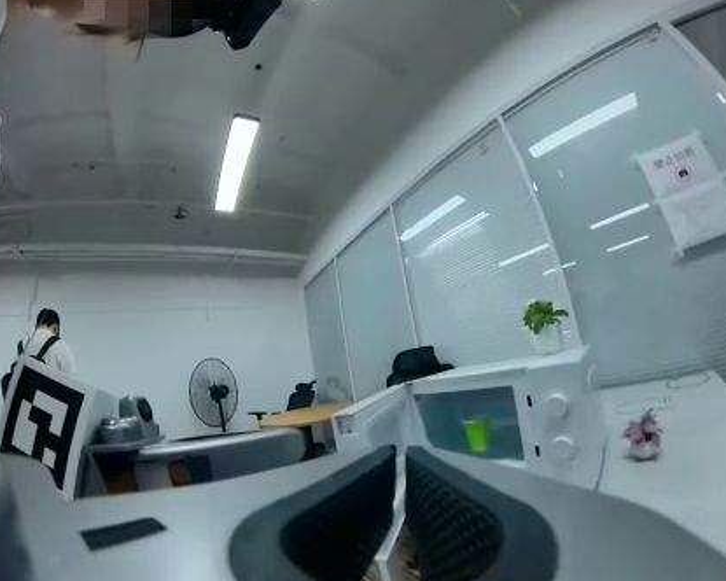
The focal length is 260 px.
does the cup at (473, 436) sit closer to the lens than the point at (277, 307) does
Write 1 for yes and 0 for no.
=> 1
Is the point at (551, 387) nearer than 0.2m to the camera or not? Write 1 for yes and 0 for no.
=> 0
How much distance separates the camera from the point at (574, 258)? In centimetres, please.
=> 99.0cm or so.
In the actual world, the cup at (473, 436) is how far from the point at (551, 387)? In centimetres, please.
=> The distance is about 26.2cm.
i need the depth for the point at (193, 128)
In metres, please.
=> Roughly 2.434m.
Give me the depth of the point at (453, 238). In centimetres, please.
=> Estimated at 162.0cm.
